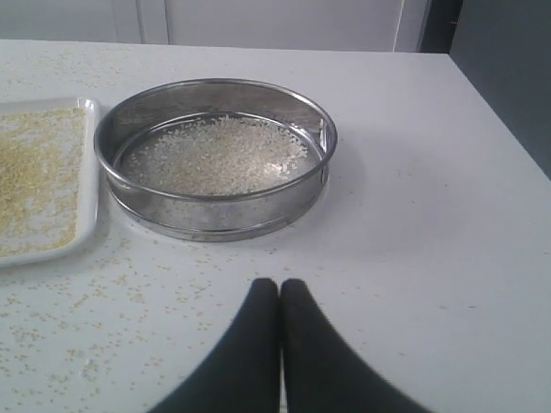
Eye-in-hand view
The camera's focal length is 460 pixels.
- Distance (point (338, 377), point (160, 21)) (mm): 822
- point (6, 37) depth from viewpoint (mm): 809
- further back: point (238, 412) or point (160, 21): point (160, 21)
- point (238, 121) distance from lens (mm): 483
- point (165, 344) depth value (mm): 282
- distance from camera to point (449, 396) (mm): 265
- point (338, 377) distance from lens (mm): 73
